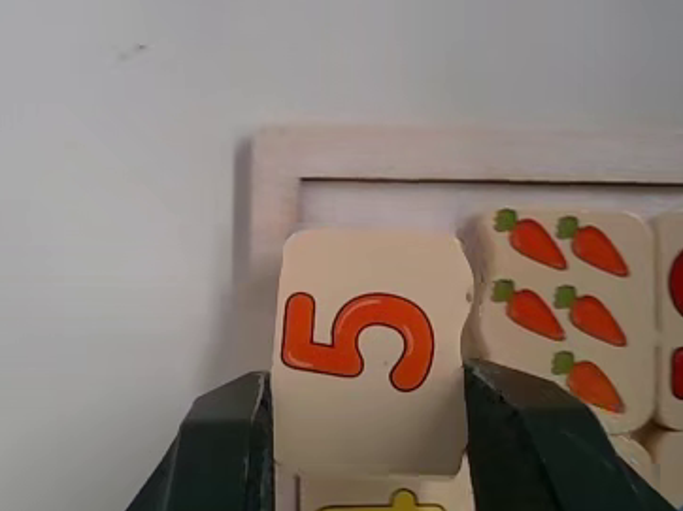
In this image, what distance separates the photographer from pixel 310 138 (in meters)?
0.127

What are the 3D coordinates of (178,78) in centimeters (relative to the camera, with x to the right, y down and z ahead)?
(-2.8, -3.0, 12.9)

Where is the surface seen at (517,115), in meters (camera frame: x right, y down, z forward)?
(0.030, -0.024, 0.130)

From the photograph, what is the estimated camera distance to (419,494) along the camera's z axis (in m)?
0.116

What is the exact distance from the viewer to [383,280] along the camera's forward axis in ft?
0.342

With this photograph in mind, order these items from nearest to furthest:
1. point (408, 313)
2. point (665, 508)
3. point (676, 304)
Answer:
point (665, 508), point (408, 313), point (676, 304)

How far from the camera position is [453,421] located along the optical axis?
0.321 ft

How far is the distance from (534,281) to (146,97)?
0.072m

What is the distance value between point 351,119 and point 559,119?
0.035 m

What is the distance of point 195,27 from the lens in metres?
0.130

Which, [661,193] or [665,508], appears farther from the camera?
[661,193]

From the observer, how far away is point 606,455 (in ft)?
0.241

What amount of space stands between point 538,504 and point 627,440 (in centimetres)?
5.5

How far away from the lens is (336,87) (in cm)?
13.0

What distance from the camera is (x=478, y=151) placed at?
0.127m

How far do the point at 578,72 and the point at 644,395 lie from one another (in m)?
0.055

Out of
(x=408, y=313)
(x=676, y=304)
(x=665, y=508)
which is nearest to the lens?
(x=665, y=508)

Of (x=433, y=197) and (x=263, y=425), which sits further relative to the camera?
(x=433, y=197)

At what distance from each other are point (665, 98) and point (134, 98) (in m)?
0.091

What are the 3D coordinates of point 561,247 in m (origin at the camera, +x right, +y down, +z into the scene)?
(0.035, -0.001, 0.123)

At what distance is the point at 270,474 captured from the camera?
8.7cm

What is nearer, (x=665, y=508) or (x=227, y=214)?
(x=665, y=508)

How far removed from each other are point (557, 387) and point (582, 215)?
0.044 metres
